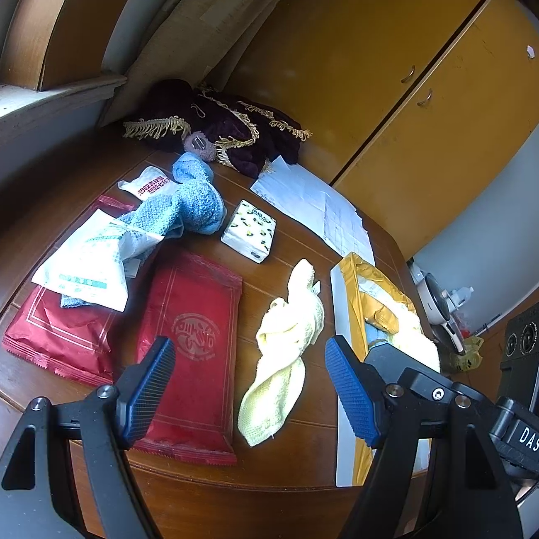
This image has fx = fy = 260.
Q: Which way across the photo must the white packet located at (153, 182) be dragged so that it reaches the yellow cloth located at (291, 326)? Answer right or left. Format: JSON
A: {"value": "right"}
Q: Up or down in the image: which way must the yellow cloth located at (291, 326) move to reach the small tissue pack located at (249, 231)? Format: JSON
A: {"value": "up"}
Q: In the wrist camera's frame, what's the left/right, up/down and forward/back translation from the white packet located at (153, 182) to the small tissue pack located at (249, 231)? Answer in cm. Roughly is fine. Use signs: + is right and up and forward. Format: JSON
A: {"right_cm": 11, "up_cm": -6, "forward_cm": 1}
